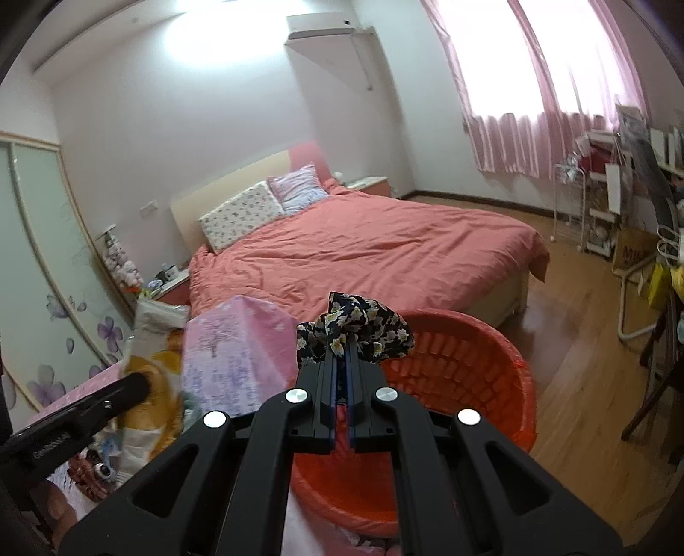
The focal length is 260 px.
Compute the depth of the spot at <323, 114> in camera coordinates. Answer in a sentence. The camera is separated from the spot at <323, 114> by 219 cm.
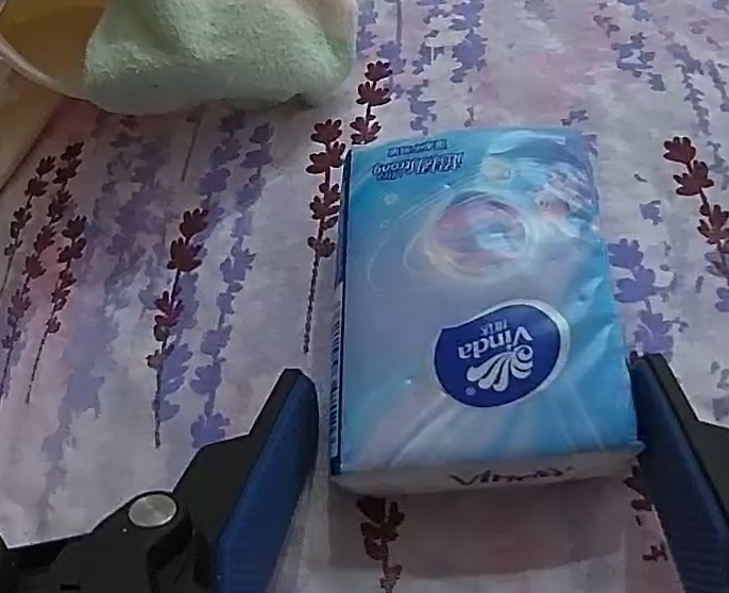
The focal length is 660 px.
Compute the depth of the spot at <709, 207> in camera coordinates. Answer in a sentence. The camera is separated from the spot at <709, 207> by 14 cm.
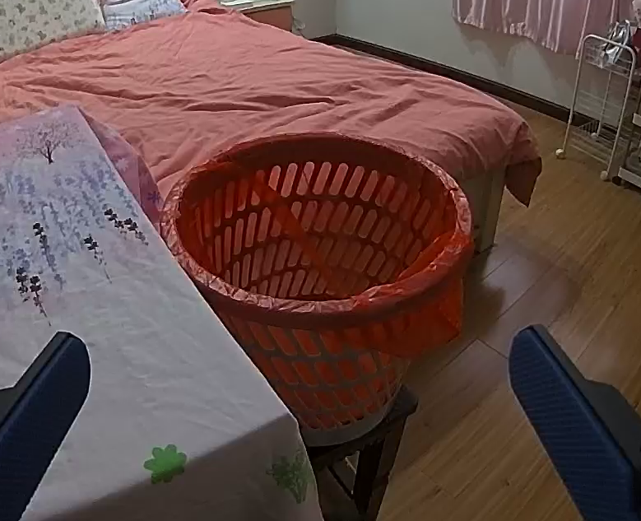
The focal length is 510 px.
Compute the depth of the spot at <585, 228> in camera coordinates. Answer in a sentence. The camera is separated from the spot at <585, 228> by 155 cm.
